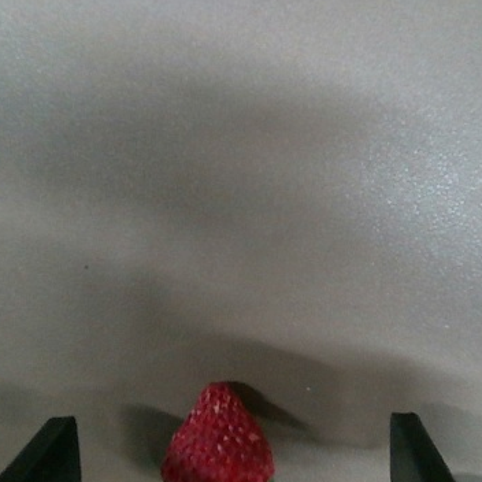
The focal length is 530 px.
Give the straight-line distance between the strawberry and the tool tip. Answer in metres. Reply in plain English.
About 0.028 m from the strawberry.
